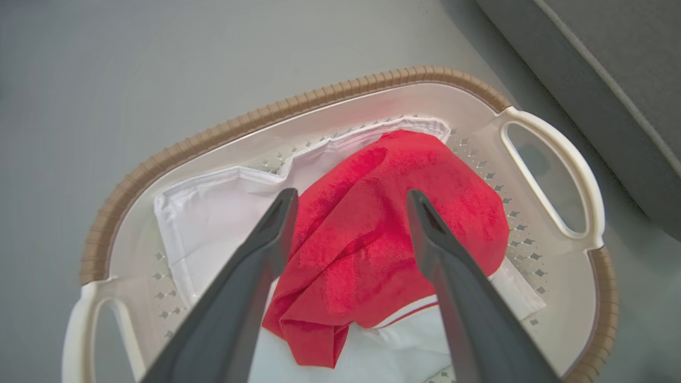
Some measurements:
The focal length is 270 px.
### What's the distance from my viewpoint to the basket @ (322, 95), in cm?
18

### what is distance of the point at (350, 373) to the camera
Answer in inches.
8

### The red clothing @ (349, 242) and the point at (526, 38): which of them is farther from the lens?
point at (526, 38)

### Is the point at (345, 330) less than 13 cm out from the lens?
No

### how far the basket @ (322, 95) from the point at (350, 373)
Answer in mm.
213

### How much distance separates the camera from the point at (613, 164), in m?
0.34

